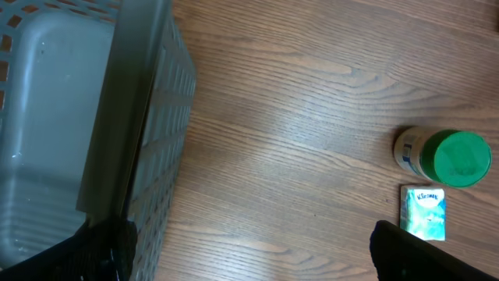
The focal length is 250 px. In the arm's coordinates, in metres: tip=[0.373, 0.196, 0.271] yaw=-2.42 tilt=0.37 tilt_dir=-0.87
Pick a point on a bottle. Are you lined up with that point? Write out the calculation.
Bottle: at (446, 154)
Where the gripper would land: (248, 147)
Offset right in the image ≈ 0.225 m
Offset up in the image ≈ 0.003 m
Image right, in the arm's axes = (cos(yaw), sin(yaw)) = (cos(-2.42), sin(-2.42)) = (-0.751, -0.661)
Image up, in the arm's axes = (-sin(yaw), cos(yaw)) = (0.661, -0.751)
Move = offset right · image right + offset up · image up = 0.225 · (-0.751, -0.661) + 0.003 · (0.661, -0.751) = (-0.167, -0.151) m
Target = tip + move = (0.373, 0.196) + (-0.167, -0.151) = (0.206, 0.045) m
Distance to move = √((-0.167)² + (-0.151)²) = 0.225 m
Lined up (within 0.02 m)? 0.225 ≥ 0.02, so no
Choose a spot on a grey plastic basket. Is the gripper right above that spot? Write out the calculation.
Grey plastic basket: at (97, 72)
Where the gripper would land: (248, 147)
Offset right in the image ≈ -0.211 m
Offset up in the image ≈ 0.103 m
Image right, in the arm's axes = (cos(yaw), sin(yaw)) = (cos(-2.42), sin(-2.42)) = (-0.751, -0.661)
Image up, in the arm's axes = (-sin(yaw), cos(yaw)) = (0.661, -0.751)
Move = offset right · image right + offset up · image up = -0.211 · (-0.751, -0.661) + 0.103 · (0.661, -0.751) = (0.227, 0.062) m
Target = tip + move = (0.373, 0.196) + (0.227, 0.062) = (0.600, 0.258) m
Distance to move = √(0.227² + 0.062²) = 0.235 m
Lined up (within 0.02 m)? 0.235 ≥ 0.02, so no
